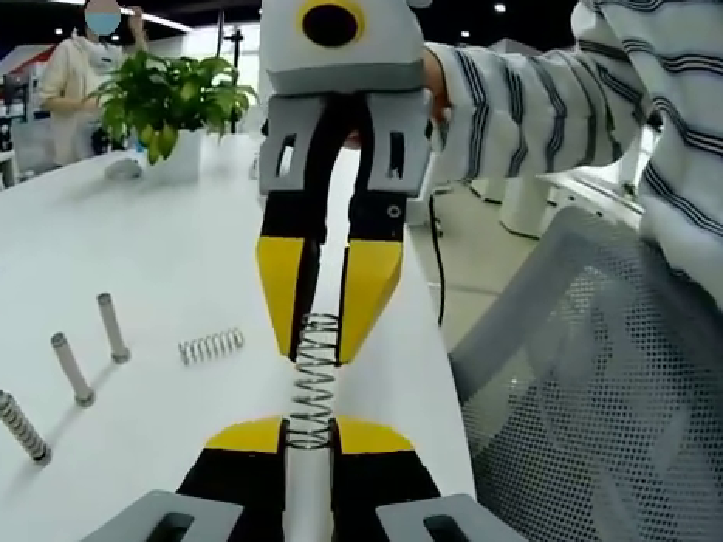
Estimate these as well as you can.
What's the distance to point (121, 490) from the camera position? A rough figure will do.
The depth is 12 cm.
Where along the depth axis is point (366, 451), counting from the camera? A rough figure will do.
I'd estimate 8 cm.
I'm trying to figure out if point (412, 332) or point (180, 37) is closer to the camera. Which?
Point (412, 332), I think.
Give me the depth of point (220, 380). A rough figure will do.
About 21 cm.
the depth at point (539, 310)? A rough figure will do.
That's 23 cm.
Tell me the distance between the camera and point (274, 120). A rough figure will do.
That's 15 cm.
Point (121, 490) from point (539, 310), distance? A rough figure will do.
Estimated: 31 cm.
how far point (274, 120) from point (220, 380)
A rough figure will do.
About 18 cm apart.
